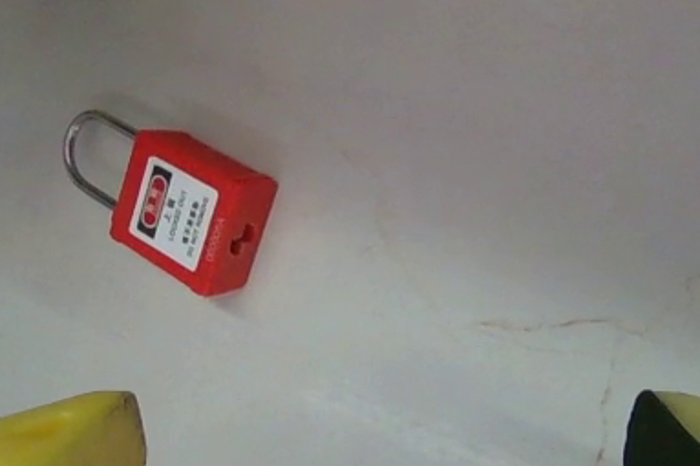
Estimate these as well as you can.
left/right distance from the fingertips to the red padlock located at [190, 212]
Report lengths in centimeters. Answer in JSON. Count right as positive.
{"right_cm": -6.0}

The red padlock located at [190, 212]: how far in front of the fingers, along the direction the hand points in centimeters? Answer in JSON.
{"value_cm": 12.1}

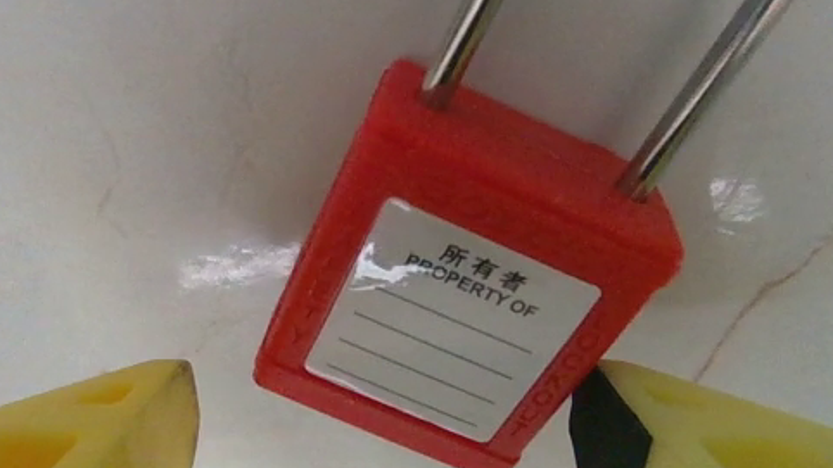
left/right distance from the fingertips to the red padlock located at [472, 277]
Report lengths in centimeters. Answer in JSON. Positive means right.
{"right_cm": 1.0}

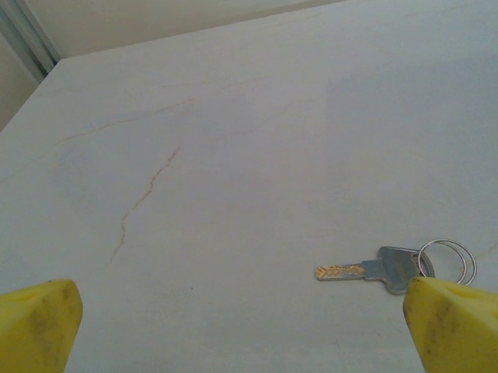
left/right distance from the fingertips to the key located at [384, 268]
Report lengths in centimeters. Answer in JSON. Positive means right.
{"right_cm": 6.9}

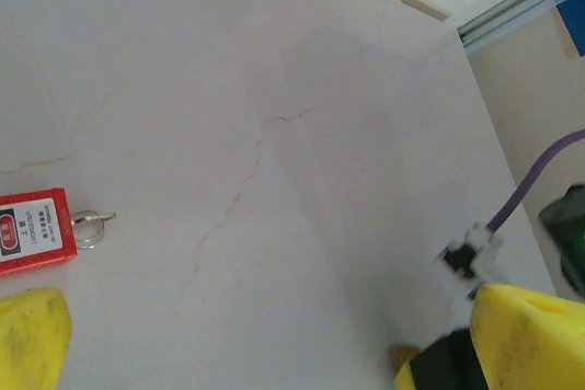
left/right distance from the fingertips to the red padlock located at [22, 234]
Report lengths in centimeters. Answer in JSON. Count right as positive.
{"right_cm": -12.1}

